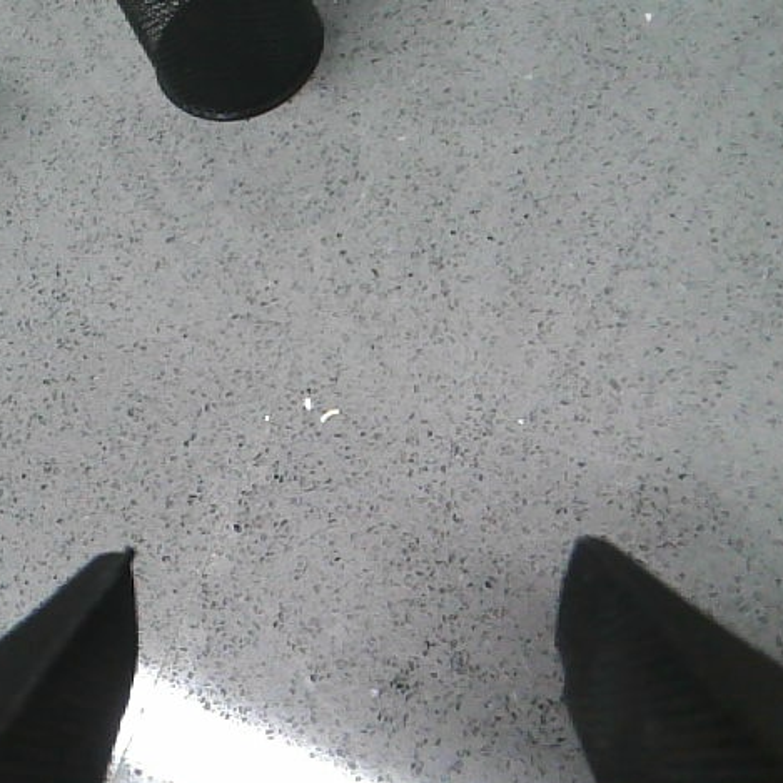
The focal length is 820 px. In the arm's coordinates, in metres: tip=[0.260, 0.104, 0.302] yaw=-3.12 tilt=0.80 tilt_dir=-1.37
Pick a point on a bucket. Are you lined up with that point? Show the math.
Bucket: at (222, 50)
Where the gripper would land if lowered vertically: (456, 690)
Gap right in the picture ≈ -0.080 m
Gap up in the picture ≈ 0.271 m
Picture right, in the arm's axes = (cos(yaw), sin(yaw)) = (cos(-3.12), sin(-3.12)) = (-1.000, -0.022)
Picture up, in the arm's axes = (-sin(yaw), cos(yaw)) = (0.022, -1.000)
Move = gap right * picture right + gap up * picture up = -0.080 * (-1.000, -0.022) + 0.271 * (0.022, -1.000) = (0.086, -0.269) m
Goal = tip + move = (0.260, 0.104) + (0.086, -0.269) = (0.346, -0.165) m
Distance to move = sqrt(0.086^2 + (-0.269)^2) = 0.282 m
Lined up (within 0.02 m)? 0.282 >= 0.02, so no
